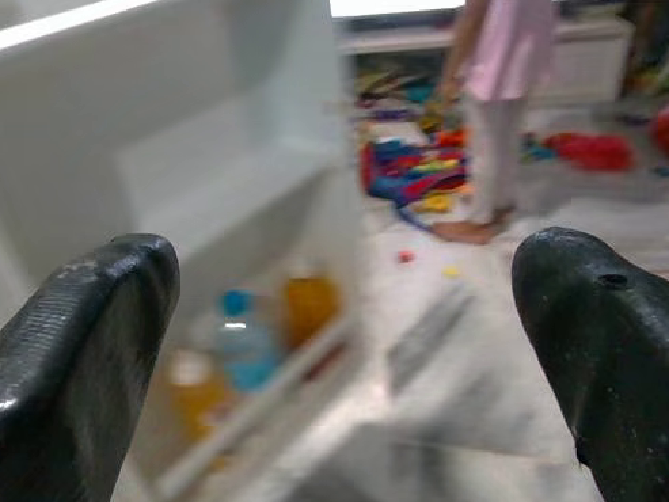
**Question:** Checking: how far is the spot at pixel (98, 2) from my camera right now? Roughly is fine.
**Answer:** 0.36 metres

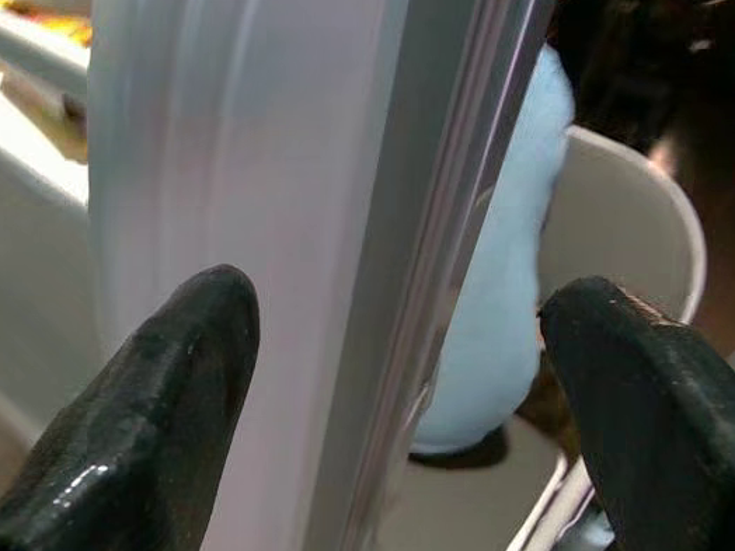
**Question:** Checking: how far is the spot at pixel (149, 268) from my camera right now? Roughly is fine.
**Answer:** 0.13 metres

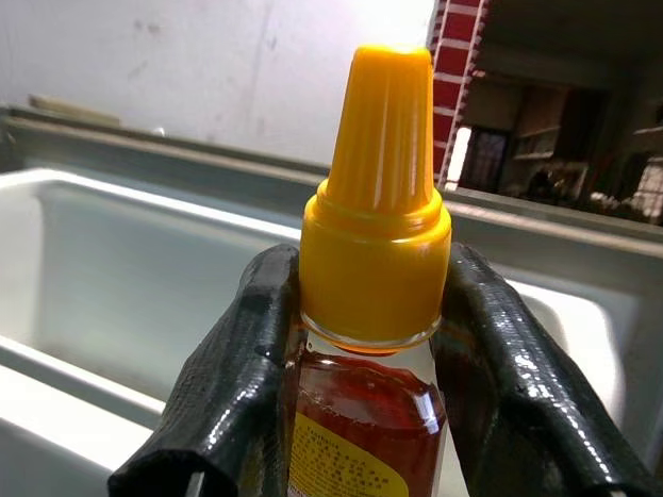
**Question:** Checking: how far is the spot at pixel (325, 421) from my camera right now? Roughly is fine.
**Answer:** 0.08 metres

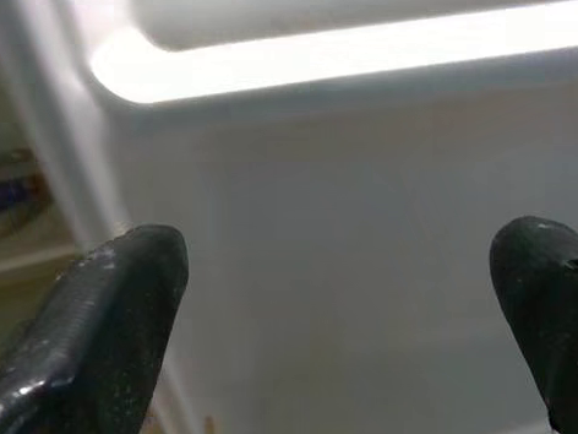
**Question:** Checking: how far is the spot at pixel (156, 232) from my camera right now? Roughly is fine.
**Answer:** 0.09 metres

